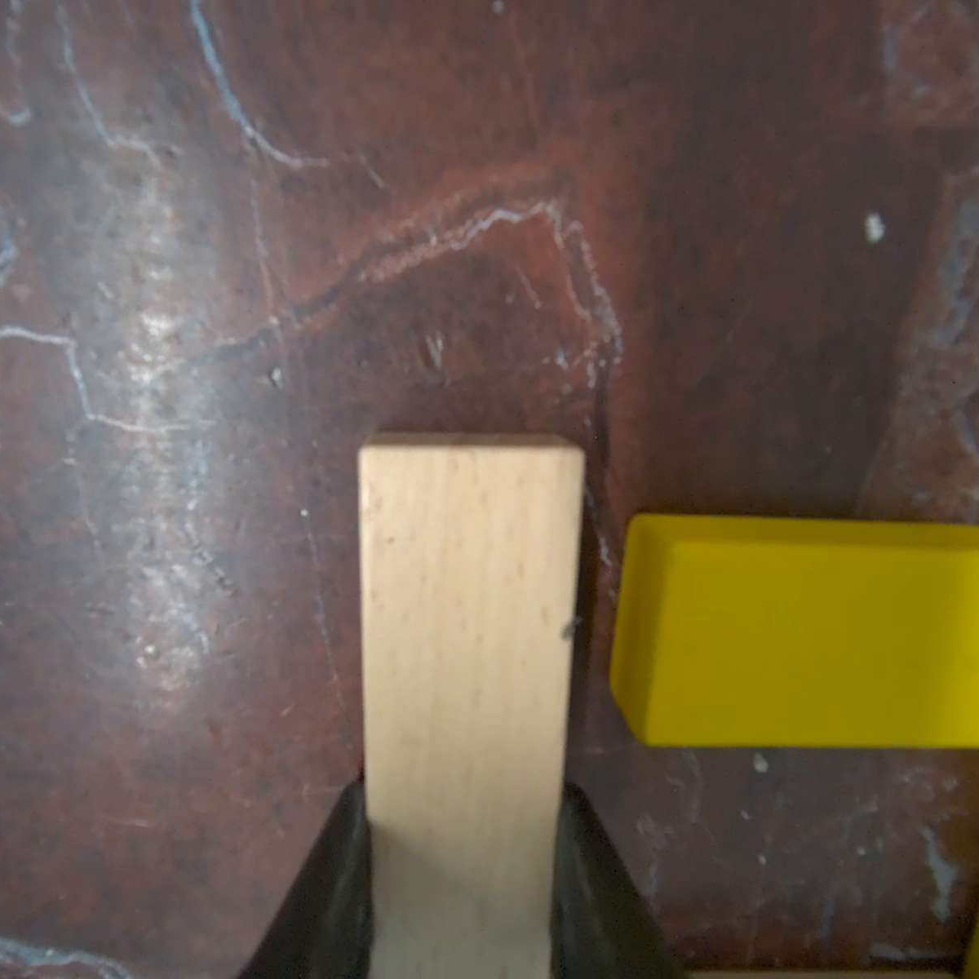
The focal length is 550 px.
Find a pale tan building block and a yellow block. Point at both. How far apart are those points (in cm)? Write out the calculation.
Pale tan building block: pixel (470, 628), depth ~ 7.6 cm
Yellow block: pixel (922, 628), depth ~ 7.9 cm
Difference across the image ~ 6.5 cm
Depth difference = 7.9 - 7.6 = 0.3 cm
Distance = sqrt(difference across the image**2 + depth difference**2) = sqrt(6.5**2 + 0.3**2) = 6.5 cm
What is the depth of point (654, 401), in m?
0.084
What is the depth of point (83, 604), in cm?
8.7
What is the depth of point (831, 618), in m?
0.078
